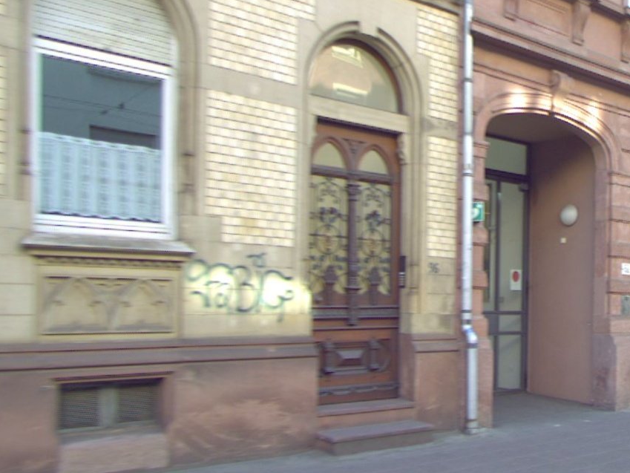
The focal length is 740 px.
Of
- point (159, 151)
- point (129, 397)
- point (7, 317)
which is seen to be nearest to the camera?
point (7, 317)

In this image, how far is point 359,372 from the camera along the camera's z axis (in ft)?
24.8

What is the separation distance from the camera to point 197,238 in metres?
6.56

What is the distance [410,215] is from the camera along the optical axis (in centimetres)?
784

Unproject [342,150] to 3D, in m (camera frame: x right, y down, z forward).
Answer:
(0.29, -0.83, 7.60)

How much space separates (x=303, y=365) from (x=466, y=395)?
201 cm

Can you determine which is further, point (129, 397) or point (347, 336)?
point (347, 336)

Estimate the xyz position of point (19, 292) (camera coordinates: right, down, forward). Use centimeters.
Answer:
(-211, 42, 586)

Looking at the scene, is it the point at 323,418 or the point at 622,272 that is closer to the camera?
the point at 323,418

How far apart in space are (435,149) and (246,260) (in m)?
2.49

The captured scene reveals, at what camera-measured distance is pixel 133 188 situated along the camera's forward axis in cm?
667

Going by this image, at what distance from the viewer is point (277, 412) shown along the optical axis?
671 cm

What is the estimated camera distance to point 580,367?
9.88 metres

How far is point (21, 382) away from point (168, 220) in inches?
68.8

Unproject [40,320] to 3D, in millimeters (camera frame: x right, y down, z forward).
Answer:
(-2015, 623, 5967)

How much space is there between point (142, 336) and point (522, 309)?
619 cm

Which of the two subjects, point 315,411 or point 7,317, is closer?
point 7,317

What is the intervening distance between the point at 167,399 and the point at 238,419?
628mm

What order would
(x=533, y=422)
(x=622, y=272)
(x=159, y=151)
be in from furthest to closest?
(x=622, y=272) > (x=533, y=422) > (x=159, y=151)

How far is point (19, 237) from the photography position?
19.3ft

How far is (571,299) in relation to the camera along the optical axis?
10.1 meters

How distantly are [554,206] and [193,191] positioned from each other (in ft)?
19.5

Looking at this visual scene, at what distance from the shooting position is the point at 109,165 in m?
6.54
